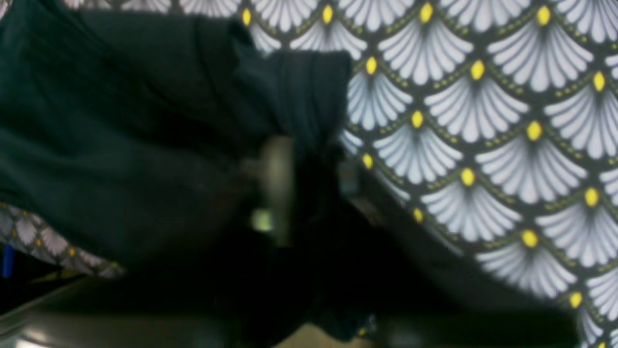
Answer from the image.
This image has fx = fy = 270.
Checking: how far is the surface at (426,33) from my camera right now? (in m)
0.101
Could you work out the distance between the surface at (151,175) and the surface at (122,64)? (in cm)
5.0
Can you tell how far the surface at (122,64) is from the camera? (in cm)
11.4
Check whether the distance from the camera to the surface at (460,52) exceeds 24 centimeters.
nope
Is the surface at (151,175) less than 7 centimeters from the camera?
nope
